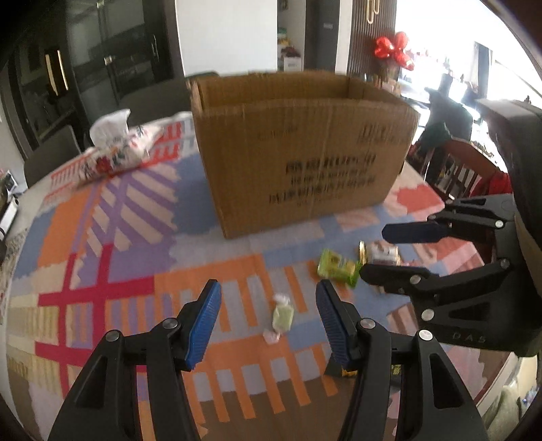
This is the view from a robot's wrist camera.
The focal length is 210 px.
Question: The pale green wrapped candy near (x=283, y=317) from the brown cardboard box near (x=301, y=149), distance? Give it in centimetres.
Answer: Best guess: 14.5 centimetres.

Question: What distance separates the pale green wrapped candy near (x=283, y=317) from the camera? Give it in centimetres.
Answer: 17.4 centimetres from the camera.

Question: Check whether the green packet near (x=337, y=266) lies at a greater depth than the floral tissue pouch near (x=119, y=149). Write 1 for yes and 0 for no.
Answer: 0

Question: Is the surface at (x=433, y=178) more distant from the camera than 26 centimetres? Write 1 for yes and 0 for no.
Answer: 1

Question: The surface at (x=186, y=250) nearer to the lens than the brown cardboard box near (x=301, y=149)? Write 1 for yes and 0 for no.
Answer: 0

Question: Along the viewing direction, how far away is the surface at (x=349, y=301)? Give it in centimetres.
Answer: Approximately 19.0 centimetres.

